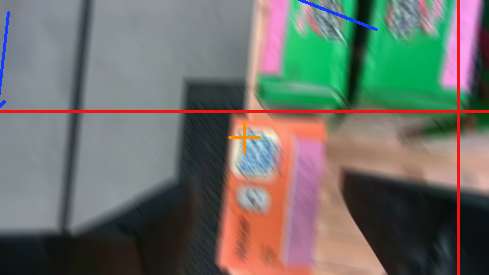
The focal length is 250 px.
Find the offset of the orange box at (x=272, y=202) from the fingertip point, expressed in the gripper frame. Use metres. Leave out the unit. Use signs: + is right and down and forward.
[+0.001, +0.007, -0.005]
